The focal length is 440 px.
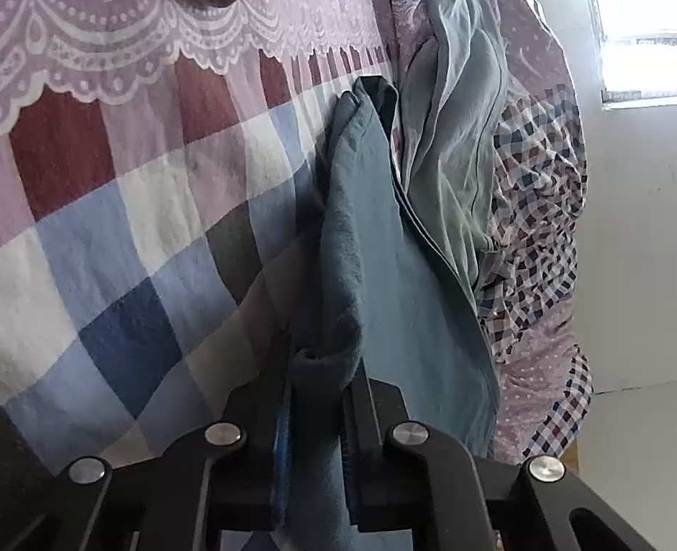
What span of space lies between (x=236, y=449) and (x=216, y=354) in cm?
4.6

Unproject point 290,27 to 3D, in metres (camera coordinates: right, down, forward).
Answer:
(-0.022, -0.116, 0.185)

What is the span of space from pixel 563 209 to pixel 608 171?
45.9cm

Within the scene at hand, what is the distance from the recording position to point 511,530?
7.0 centimetres

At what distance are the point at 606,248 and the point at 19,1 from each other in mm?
1590

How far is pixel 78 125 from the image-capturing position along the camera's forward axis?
0.077 metres

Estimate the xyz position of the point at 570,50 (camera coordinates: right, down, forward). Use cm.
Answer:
(68.9, -62.9, 103.5)

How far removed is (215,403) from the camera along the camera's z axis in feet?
0.394

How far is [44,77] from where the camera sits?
0.066 m

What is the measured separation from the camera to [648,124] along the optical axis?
3.500ft

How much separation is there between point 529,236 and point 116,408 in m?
0.938

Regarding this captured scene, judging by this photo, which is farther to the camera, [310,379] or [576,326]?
[576,326]

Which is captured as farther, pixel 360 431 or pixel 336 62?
pixel 336 62

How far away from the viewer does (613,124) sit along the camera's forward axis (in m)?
1.108

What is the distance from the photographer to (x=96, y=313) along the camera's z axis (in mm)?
86

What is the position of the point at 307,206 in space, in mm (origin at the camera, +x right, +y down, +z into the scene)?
(-12, -27, 170)

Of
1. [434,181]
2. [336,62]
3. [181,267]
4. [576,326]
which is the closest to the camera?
[181,267]

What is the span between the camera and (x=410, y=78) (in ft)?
1.607

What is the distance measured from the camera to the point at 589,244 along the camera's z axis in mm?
1323

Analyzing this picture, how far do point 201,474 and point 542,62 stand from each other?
0.907 metres

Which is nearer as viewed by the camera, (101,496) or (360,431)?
(101,496)

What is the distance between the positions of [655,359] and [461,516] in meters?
1.925

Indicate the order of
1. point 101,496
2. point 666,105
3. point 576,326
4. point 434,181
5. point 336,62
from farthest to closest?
point 576,326, point 666,105, point 434,181, point 336,62, point 101,496
